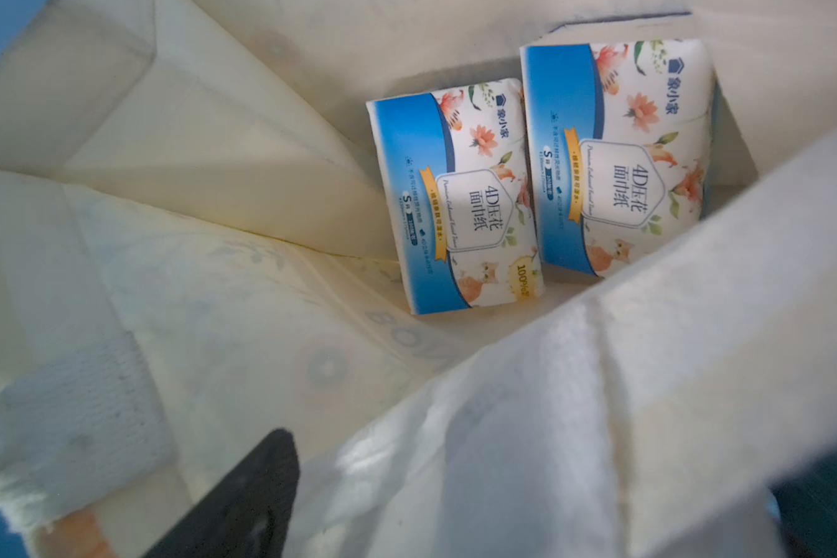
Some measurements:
the cat-print pack at pixel (449, 137) camera distance ... 22 cm
the cat-print pack at pixel (449, 137) end-to-end length ... 12 cm
the cat-print pack at pixel (449, 137) measured width ... 8 cm
